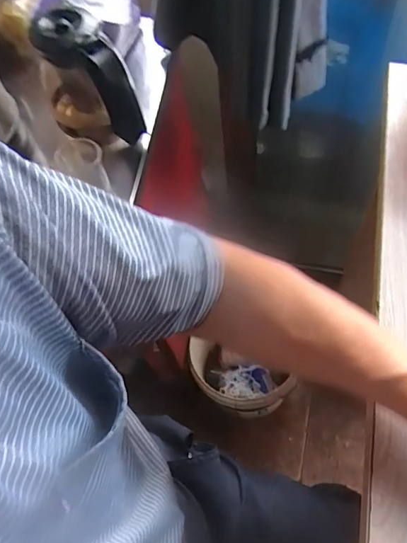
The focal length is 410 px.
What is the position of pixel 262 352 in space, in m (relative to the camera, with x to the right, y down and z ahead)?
(0.052, 0.071, 0.336)

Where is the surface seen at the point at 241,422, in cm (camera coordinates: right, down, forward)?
(10.9, 42.9, 108.0)

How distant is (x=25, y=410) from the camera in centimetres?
22.4

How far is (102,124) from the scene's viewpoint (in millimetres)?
634

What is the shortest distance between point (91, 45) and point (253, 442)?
88.1 cm

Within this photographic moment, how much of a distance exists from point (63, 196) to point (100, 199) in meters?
0.038

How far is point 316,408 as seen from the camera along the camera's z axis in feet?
3.482

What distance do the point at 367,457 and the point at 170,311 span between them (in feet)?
0.671

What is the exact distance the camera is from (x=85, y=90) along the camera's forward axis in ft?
2.015

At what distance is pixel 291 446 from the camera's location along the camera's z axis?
3.308ft

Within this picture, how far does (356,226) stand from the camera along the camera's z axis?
45.96 inches

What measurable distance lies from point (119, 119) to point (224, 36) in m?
0.428

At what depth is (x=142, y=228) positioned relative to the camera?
30.5 centimetres

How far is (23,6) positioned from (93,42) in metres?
0.240

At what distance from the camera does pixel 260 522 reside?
0.451m

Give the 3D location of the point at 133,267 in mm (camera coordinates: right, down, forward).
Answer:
(-41, 3, 282)

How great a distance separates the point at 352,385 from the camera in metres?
0.308

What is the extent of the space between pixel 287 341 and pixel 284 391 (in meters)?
0.614
